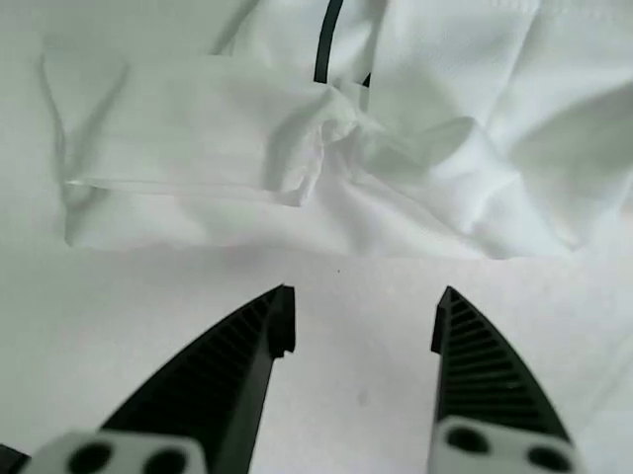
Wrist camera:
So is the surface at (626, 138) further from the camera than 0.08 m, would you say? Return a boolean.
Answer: true
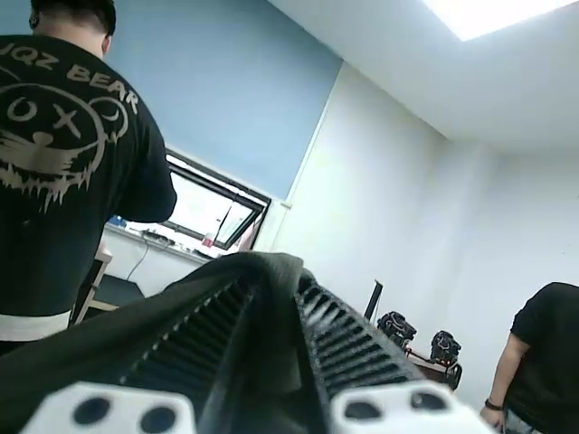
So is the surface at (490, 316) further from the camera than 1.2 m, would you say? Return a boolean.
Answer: true
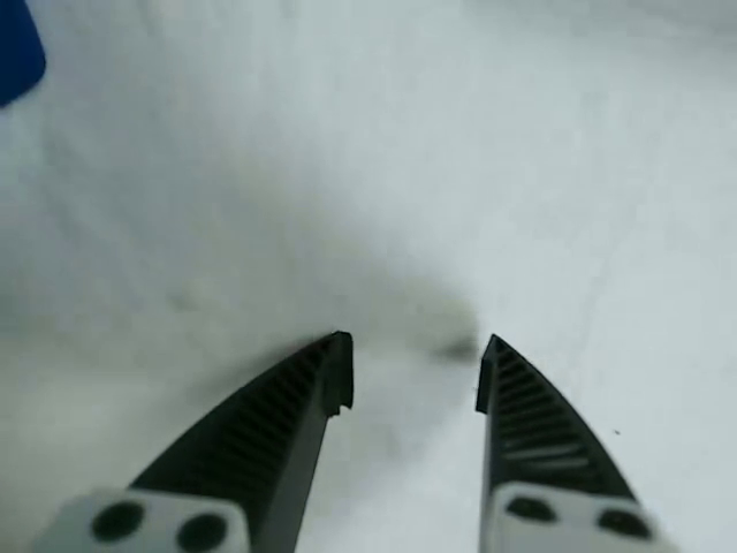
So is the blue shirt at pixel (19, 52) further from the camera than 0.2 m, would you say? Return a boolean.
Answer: false
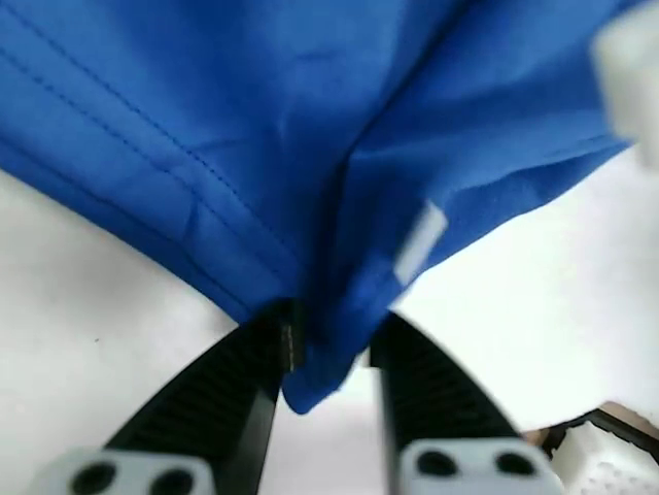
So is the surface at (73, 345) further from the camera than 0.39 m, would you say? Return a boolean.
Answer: false
